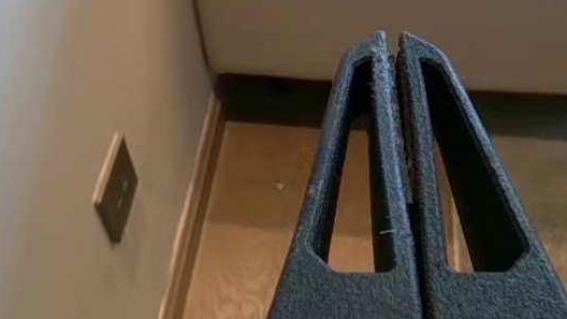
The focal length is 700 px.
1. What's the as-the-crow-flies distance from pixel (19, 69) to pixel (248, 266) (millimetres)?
About 635 millimetres, straight-line.
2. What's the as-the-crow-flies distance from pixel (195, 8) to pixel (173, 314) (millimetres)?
About 438 millimetres, straight-line.
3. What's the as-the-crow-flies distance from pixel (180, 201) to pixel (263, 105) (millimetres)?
About 294 millimetres, straight-line.
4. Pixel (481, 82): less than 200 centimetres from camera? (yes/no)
yes
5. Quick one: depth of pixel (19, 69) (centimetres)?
52.3 centimetres, roughly.
